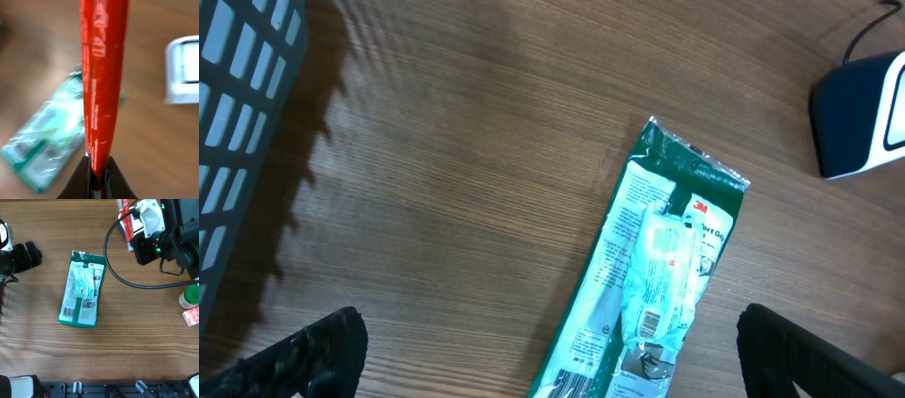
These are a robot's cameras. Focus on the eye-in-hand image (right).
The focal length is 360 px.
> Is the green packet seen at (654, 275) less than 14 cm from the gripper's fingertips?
no
